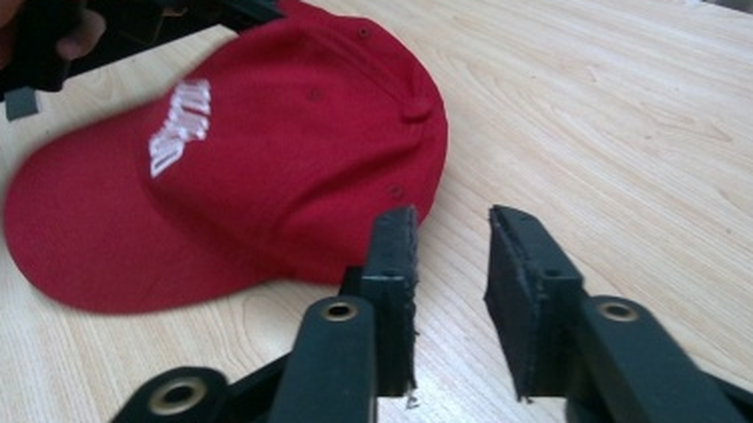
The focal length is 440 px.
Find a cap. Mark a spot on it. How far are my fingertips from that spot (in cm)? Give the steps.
Where the fingertips would meet: pixel (449, 239), depth ≈ 11.2 cm
Cap: pixel (219, 191), depth ≈ 19.4 cm
Forward = object depth - fingertip depth = 19.4 - 11.2 = 8.2 cm
Right of the fingertips ≈ -9.6 cm
Down from the fingertips ≈ -1.7 cm
Total distance = sqrt(forward^2 + right^2 + down^2) = sqrt(8.2^2 + (-9.6)^2 + (-1.7)^2) = 12.7 cm
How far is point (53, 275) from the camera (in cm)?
22.4
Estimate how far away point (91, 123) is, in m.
0.323
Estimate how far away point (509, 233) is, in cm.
9.6
